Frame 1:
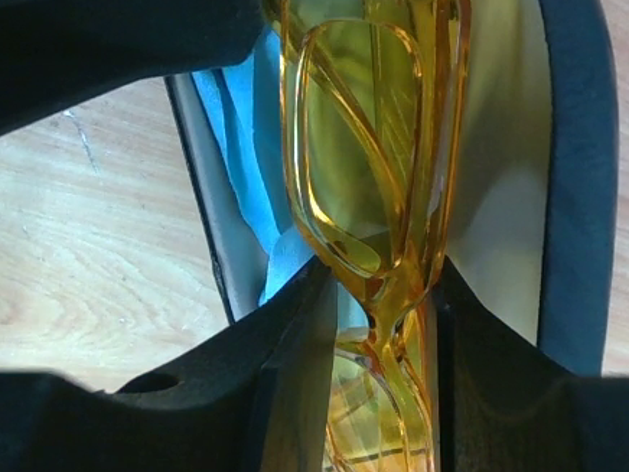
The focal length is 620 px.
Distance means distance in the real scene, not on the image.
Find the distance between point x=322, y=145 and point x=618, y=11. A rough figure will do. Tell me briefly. 3 in or so.
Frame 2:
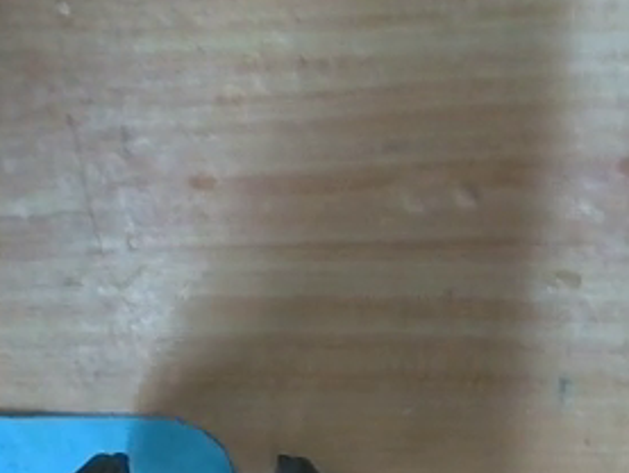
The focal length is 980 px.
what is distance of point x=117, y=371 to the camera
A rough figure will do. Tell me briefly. 6 in, roughly.
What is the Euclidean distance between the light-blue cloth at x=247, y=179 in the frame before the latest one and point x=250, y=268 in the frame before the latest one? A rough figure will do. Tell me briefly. Straight line: 1 in.
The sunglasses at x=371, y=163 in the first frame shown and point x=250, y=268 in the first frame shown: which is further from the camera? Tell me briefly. Looks like point x=250, y=268 in the first frame shown.
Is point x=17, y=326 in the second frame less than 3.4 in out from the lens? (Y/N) N
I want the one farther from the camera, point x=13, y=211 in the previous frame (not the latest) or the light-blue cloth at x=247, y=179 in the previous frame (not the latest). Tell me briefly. point x=13, y=211 in the previous frame (not the latest)
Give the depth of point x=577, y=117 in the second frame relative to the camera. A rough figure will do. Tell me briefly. I'd say 5 in.
